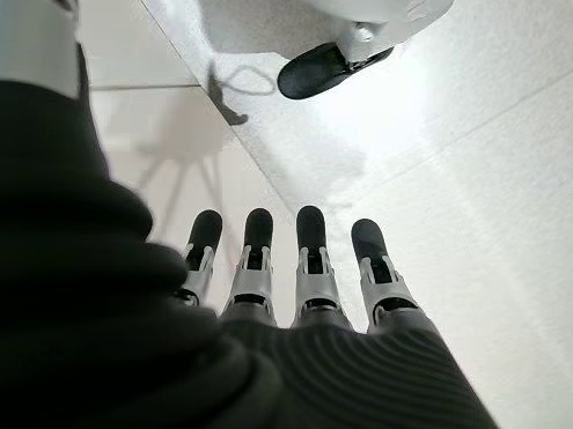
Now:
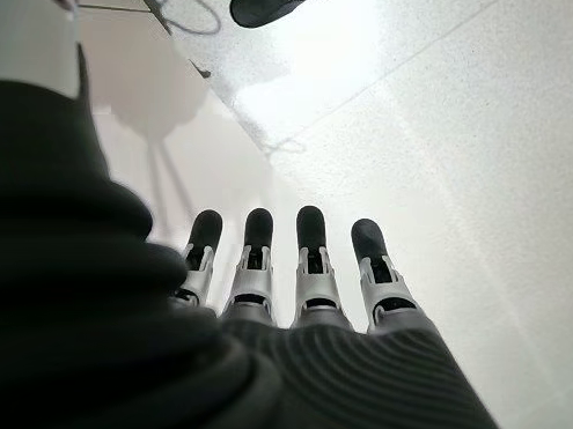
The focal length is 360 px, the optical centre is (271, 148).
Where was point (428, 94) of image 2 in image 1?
[492, 171]
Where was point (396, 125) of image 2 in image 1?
[455, 204]
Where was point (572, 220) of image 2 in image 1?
out of view
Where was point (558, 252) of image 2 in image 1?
out of view
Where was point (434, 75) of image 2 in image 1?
[498, 151]
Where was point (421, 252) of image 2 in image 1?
[490, 357]
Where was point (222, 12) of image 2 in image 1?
[269, 83]
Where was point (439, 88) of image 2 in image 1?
[504, 165]
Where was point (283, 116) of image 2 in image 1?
[327, 188]
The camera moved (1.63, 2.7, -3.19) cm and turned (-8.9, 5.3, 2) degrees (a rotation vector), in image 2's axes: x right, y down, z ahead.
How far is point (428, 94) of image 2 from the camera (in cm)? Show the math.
In image 1: (492, 171)
Lens distortion: too large to triangulate
Depth by eye ≈ 63.2 cm
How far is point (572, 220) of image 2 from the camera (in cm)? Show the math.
In image 1: out of view, so can't triangulate
Depth by eye ≈ 74.3 cm
